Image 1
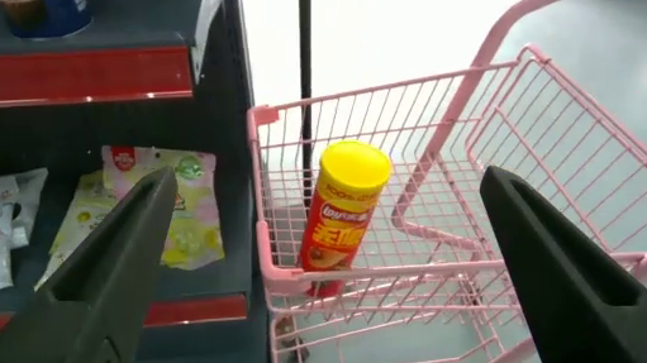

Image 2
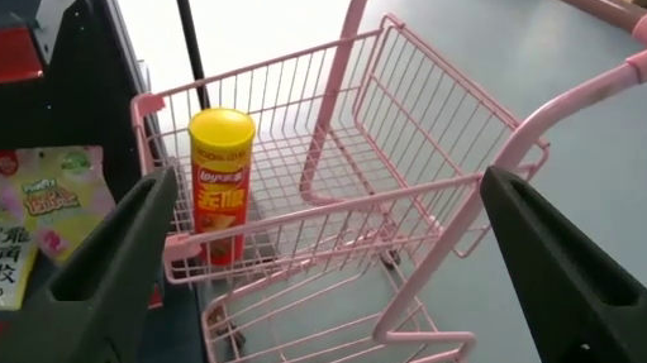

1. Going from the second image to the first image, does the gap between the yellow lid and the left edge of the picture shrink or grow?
grow
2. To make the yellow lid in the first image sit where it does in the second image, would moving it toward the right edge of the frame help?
no
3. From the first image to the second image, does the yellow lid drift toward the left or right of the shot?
left
